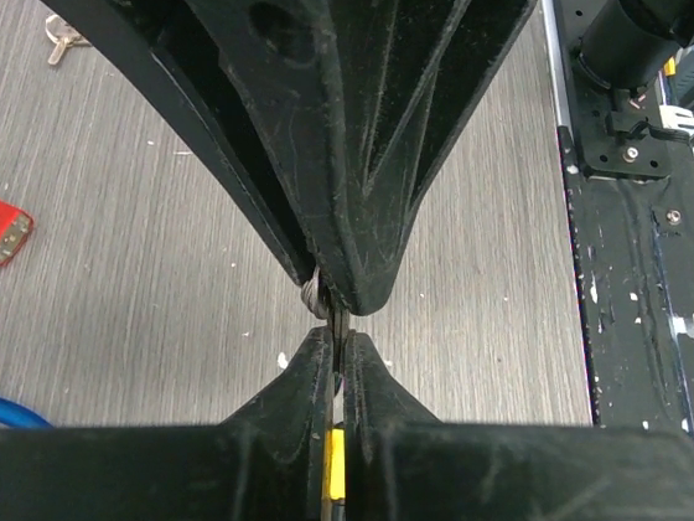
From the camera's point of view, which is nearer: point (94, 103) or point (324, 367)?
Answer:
point (324, 367)
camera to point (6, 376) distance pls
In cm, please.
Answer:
29.1
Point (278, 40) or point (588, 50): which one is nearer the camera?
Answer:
point (278, 40)
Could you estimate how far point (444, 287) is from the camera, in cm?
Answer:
34.7
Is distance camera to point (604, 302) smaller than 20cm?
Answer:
no
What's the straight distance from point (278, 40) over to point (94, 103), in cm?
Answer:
35.0
